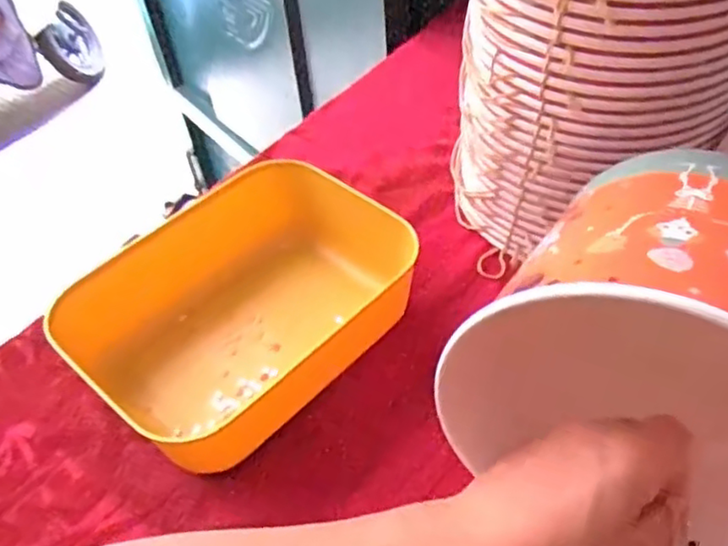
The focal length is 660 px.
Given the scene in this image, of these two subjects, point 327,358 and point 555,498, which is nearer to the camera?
point 555,498

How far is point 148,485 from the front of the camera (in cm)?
34.9

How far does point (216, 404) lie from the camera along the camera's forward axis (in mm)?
387

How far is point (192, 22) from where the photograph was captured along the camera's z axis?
119.5cm

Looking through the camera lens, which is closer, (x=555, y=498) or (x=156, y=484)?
(x=555, y=498)

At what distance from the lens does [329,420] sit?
38.1 cm

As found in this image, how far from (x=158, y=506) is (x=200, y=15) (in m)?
1.009

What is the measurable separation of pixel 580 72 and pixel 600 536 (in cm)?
22.2

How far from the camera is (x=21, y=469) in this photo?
1.193ft

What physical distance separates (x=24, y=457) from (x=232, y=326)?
138 millimetres

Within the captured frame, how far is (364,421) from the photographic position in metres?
0.389

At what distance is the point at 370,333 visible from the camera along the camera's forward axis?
0.384 meters

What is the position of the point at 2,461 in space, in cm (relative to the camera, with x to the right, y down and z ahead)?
(-20.3, 10.7, 36.9)

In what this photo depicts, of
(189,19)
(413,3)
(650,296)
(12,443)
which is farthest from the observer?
(189,19)

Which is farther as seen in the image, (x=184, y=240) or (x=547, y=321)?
(x=184, y=240)

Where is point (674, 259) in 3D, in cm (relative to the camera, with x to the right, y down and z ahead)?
(11.1, -0.5, 23.4)

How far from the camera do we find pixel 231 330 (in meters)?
0.422

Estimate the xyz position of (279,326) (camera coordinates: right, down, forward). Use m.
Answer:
(-0.053, 0.035, 0.420)

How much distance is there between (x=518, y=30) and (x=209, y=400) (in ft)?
0.870

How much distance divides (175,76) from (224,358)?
3.546 ft

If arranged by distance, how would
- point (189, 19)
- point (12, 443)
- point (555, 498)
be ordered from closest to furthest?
point (555, 498), point (12, 443), point (189, 19)

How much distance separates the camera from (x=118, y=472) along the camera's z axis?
1.176ft

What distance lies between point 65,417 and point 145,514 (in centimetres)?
8.6
